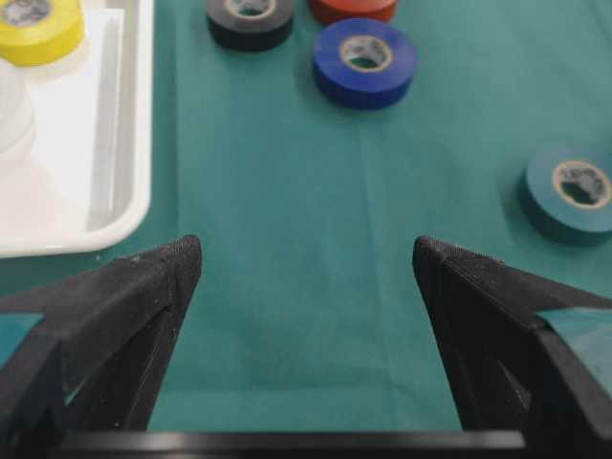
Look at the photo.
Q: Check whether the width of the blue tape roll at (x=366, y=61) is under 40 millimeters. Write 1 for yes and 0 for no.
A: 0
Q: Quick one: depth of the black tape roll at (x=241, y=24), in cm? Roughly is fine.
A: about 44 centimeters
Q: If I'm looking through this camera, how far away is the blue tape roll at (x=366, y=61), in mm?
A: about 456 millimeters
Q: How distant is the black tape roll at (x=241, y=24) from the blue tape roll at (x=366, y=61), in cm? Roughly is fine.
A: about 10 centimeters
